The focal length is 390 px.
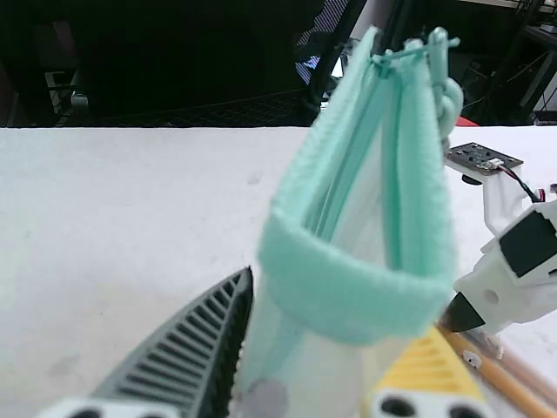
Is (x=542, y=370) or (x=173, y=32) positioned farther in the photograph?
(x=173, y=32)

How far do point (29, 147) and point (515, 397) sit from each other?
1.447 ft

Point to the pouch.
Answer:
(365, 262)

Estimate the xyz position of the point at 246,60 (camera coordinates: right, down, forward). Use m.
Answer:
(-0.040, -0.242, 0.669)

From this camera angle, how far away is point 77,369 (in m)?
0.235

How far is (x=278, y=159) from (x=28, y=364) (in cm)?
28.3

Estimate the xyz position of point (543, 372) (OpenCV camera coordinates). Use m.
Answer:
(0.196, 0.120, 0.282)

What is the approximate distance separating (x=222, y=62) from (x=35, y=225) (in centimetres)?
44.9

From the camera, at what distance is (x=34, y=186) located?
13.11 inches

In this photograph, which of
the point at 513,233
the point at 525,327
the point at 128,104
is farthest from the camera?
the point at 128,104

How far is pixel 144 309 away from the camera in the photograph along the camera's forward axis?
0.269m

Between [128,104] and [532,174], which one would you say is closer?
[532,174]

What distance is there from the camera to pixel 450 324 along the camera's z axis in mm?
277

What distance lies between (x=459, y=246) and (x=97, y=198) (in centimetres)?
32.8

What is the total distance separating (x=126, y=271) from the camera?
0.288 m

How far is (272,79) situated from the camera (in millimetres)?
707

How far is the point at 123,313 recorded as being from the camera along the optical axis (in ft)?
0.870

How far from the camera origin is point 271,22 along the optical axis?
63.8cm
